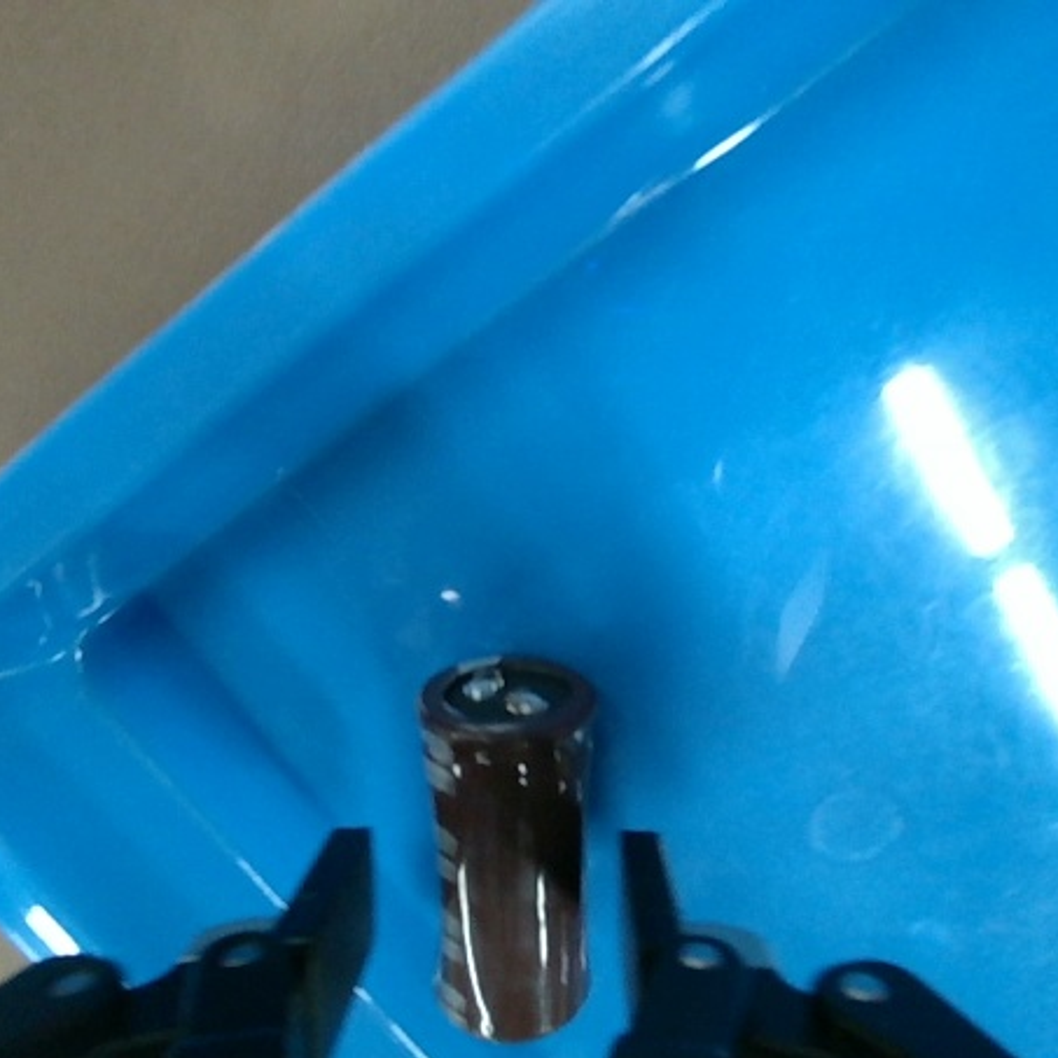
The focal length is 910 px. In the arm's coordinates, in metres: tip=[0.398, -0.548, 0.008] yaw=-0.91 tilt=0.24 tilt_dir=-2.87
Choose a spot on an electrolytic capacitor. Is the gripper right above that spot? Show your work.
Electrolytic capacitor: at (507, 722)
Where the gripper would land: (492, 912)
Gap right in the image ≈ 0.005 m
Gap up in the image ≈ 0.044 m
Image right, in the arm's axes = (cos(yaw), sin(yaw)) = (cos(-0.91), sin(-0.91)) = (0.614, -0.790)
Image up, in the arm's axes = (-sin(yaw), cos(yaw)) = (0.790, 0.614)
Move = gap right * image right + gap up * image up = 0.005 * (0.614, -0.790) + 0.044 * (0.790, 0.614) = (0.038, 0.023) m
Goal = tip + move = (0.398, -0.548) + (0.038, 0.023) = (0.436, -0.525) m
Length of the move = sqrt(0.038^2 + 0.023^2) = 0.044 m
Lined up (within 0.02 m)? 0.044 >= 0.02, so no
